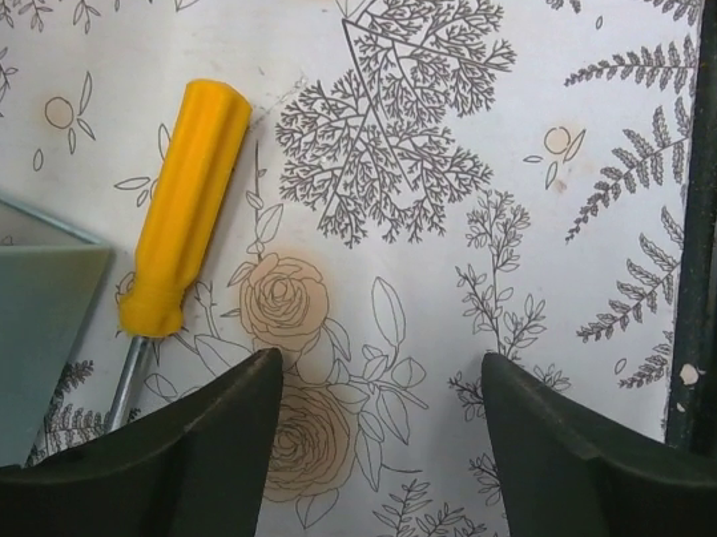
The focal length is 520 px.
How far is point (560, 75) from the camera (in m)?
0.143
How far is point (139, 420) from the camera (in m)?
0.094
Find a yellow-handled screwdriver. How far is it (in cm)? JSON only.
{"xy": [208, 133], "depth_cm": 13.0}
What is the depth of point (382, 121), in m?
0.145
